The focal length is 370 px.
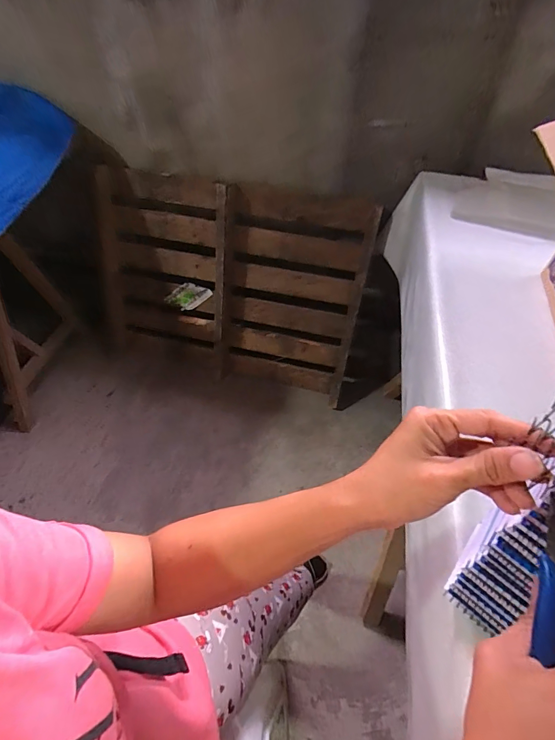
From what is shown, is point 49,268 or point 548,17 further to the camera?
point 49,268

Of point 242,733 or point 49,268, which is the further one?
point 49,268

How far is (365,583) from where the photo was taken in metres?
1.036

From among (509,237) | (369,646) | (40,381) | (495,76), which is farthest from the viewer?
(40,381)

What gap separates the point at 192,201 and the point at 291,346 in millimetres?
616

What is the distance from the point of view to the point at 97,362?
144.3cm

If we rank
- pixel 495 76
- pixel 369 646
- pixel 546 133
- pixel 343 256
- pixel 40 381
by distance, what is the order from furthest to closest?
1. pixel 40 381
2. pixel 343 256
3. pixel 369 646
4. pixel 495 76
5. pixel 546 133

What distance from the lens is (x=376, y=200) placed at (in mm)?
1103

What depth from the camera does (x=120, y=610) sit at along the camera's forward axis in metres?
0.279

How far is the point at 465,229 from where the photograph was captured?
0.778 m

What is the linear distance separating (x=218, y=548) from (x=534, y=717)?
0.204 m

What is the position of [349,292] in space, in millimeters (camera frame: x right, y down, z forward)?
(242, -264, 1241)

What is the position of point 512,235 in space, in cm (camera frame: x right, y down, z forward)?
(48.1, -27.6, 75.1)

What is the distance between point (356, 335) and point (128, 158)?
1084mm

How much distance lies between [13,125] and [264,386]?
3.519 feet

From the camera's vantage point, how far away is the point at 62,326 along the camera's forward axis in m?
1.412

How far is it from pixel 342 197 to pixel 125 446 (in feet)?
3.702

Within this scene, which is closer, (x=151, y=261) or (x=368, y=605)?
(x=368, y=605)

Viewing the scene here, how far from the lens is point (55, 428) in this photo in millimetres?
1316

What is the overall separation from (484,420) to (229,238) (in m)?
1.171

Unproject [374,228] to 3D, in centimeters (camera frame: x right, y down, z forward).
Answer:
(28.4, -41.3, 106.8)

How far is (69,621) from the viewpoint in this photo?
24.5 cm

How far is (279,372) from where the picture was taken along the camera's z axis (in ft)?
4.834
